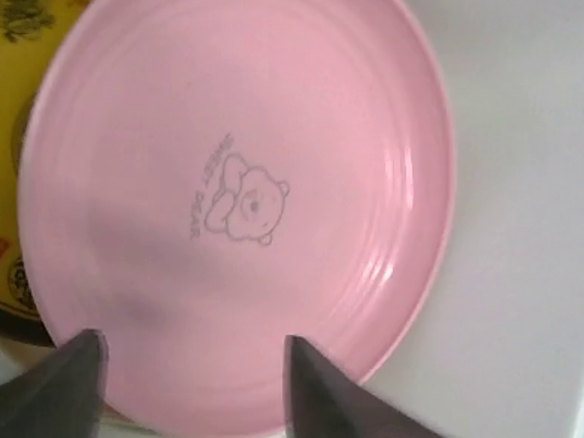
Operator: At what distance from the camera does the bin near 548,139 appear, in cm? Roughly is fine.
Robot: Close to 28 cm.
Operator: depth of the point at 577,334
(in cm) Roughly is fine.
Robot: It's roughly 25 cm from the lens.
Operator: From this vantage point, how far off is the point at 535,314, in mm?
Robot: Depth: 260 mm.
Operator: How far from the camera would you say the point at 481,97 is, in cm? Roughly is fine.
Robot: Roughly 31 cm from the viewpoint.
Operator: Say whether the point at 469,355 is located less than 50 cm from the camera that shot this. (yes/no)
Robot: yes
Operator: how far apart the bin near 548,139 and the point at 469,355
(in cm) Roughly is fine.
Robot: 10 cm or so.
